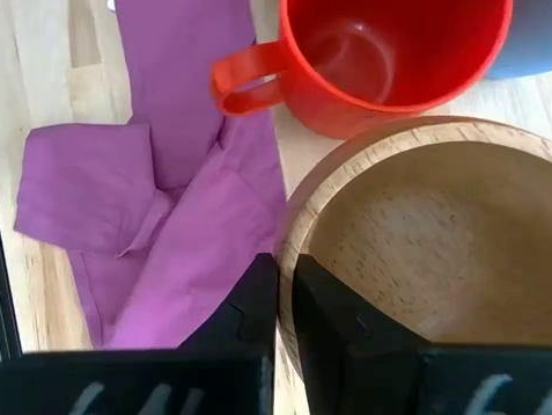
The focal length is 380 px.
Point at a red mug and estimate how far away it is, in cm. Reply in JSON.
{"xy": [372, 59], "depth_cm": 22.3}
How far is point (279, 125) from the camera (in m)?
0.230
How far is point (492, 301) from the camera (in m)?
0.126
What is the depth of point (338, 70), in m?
0.228
